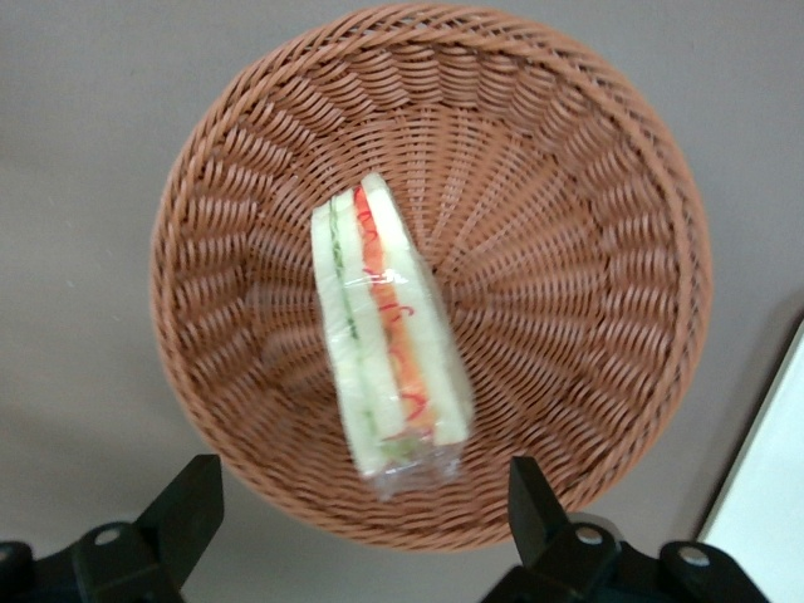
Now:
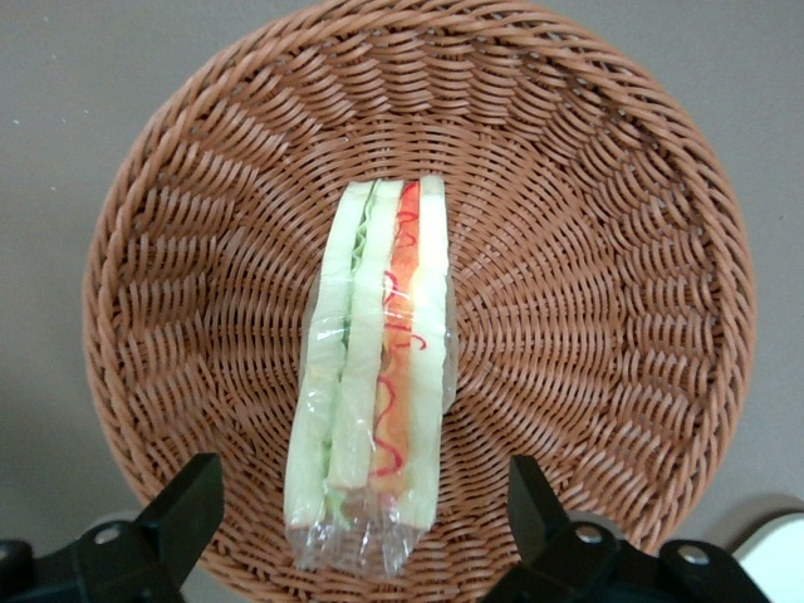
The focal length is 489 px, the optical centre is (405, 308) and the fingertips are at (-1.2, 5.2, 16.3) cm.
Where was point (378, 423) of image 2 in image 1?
[398, 383]
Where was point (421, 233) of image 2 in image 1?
[377, 225]
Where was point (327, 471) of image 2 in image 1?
[375, 431]
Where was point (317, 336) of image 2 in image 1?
[332, 340]
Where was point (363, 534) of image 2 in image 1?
[419, 463]
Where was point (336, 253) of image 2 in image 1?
[323, 271]
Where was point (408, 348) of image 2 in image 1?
[400, 319]
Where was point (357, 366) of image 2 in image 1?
[367, 349]
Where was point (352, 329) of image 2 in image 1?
[355, 324]
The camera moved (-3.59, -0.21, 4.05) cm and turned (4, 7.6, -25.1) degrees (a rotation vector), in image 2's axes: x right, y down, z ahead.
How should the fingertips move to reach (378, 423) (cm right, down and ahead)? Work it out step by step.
Match in image 1: (398, 383)
Lens distortion: small
Without the rotation = (398, 383) rotated by (-4, -7.6, 25.1) degrees = (294, 394)
Shift in x = 294 − 378 = -84 px
Pixels from centre = 294 − 405 = -111 px
Depth = (focal length × move right − pixels from centre × move ahead) / shift = (489 × (-3.59) − (-111) × 4.05) / (-84) = (-1755.51 − (-449.55)) / (-84) = -1305.96 / (-84) = 15.5 cm
Right of the camera = (x − centre x) × depth / focal length = (378 − 405) × 15.5 / 489 = -0.9 cm
Down from the camera = (y − centre y) × depth / focal length = (423 − 308) × 15.5 / 489 = 3.6 cm
Offset = (right, down, depth) − fingertips = (-0.9, 3.6, 15.5) − (-1.2, 5.2, 16.3) = (0.3, -1.6, -0.8) cm
Between the fingers? maybe
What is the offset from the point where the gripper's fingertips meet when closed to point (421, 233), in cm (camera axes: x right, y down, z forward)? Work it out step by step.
Match in image 1: (377, 225)
Lens distortion: small
Without the rotation = (377, 225) rotated by (-4, -7.6, 25.1) degrees = (345, 240)
Shift in x = 345 − 421 = -76 px
Pixels from centre = 345 − 405 = -60 px
Depth = (focal length × move right − pixels from centre × move ahead) / shift = (489 × (-3.59) − (-60) × 4.05) / (-76) = (-1755.51 − (-243)) / (-76) = -1512.51 / (-76) = 19.9 cm
Right of the camera = (x − centre x) × depth / focal length = (421 − 405) × 19.9 / 489 = 0.7 cm
Down from the camera = (y − centre y) × depth / focal length = (233 − 308) × 19.9 / 489 = -3.1 cm
Offset = (right, down, depth) − fingertips = (0.7, -3.1, 19.9) − (-1.2, 5.2, 16.3) = (1.9, -8.3, 3.6) cm
Between the fingers? no
